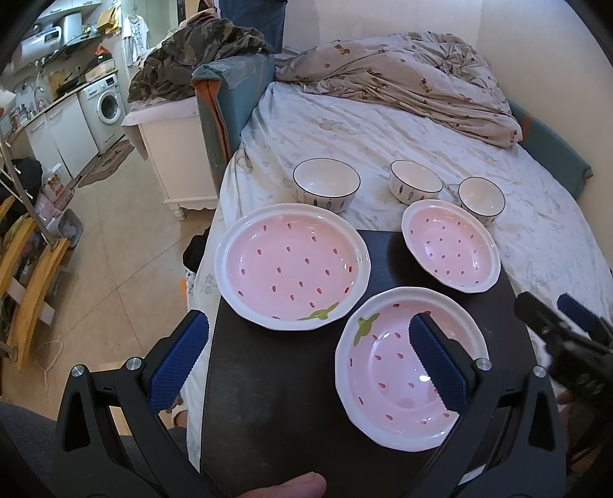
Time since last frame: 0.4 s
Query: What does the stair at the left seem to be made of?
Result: Its steps seem to be made of wood.
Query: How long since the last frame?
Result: It has been 0.4 s since the last frame.
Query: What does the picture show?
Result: Three pink dishes with a strawberry-like pattern and three small white bowls sit on a dark board and a bed, with black and blue gripper fingers in front and a kitchen area at the left.
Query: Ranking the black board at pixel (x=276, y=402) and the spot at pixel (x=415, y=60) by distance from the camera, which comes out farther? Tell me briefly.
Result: That would be the spot at pixel (x=415, y=60).
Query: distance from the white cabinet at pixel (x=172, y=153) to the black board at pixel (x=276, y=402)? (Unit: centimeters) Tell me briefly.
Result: Straight line: 84.3 centimeters.
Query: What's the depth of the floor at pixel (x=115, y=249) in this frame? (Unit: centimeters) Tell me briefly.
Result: It's about 89.2 centimeters away.
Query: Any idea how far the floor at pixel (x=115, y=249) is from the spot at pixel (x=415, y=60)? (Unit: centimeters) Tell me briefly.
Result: My estimate is 173.9 centimeters.
